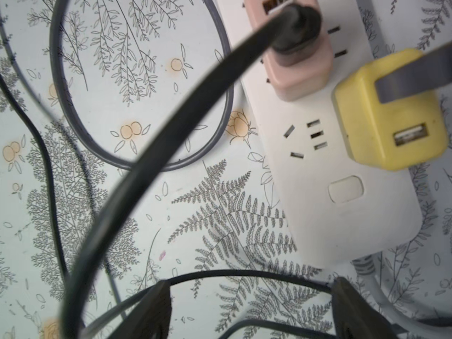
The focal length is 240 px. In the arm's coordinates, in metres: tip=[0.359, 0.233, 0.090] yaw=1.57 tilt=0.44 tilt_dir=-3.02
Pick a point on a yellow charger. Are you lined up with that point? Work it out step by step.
Yellow charger: pixel (395, 133)
Going straight down, the gripper lands at: (256, 229)
Error right in the picture ≈ 0.054 m
Error up in the picture ≈ 0.059 m
Picture right, in the arm's axes = (cos(yaw), sin(yaw)) = (cos(1.57), sin(1.57)) = (0.001, 1.000)
Picture up, in the arm's axes = (-sin(yaw), cos(yaw)) = (-1.000, 0.001)
Move = error right × picture right + error up × picture up = 0.054 × (0.001, 1.000) + 0.059 × (-1.000, 0.001) = (-0.059, 0.054) m
Goal = tip + move = (0.359, 0.233) + (-0.059, 0.054) = (0.300, 0.287) m
Distance to move = √((-0.059)² + 0.054²) = 0.080 m
Lined up (within 0.02 m)? 0.080 ≥ 0.02, so no
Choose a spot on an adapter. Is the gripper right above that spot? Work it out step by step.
Adapter: pixel (298, 65)
Going straight down, the gripper lands at: (256, 229)
Error right in the picture ≈ 0.018 m
Error up in the picture ≈ 0.083 m
Picture right, in the arm's axes = (cos(yaw), sin(yaw)) = (cos(1.57), sin(1.57)) = (0.001, 1.000)
Picture up, in the arm's axes = (-sin(yaw), cos(yaw)) = (-1.000, 0.001)
Move = error right × picture right + error up × picture up = 0.018 × (0.001, 1.000) + 0.083 × (-1.000, 0.001) = (-0.083, 0.018) m
Goal = tip + move = (0.359, 0.233) + (-0.083, 0.018) = (0.276, 0.251) m
Distance to move = √((-0.083)² + 0.018²) = 0.085 m
Lined up (within 0.02 m)? 0.085 ≥ 0.02, so no
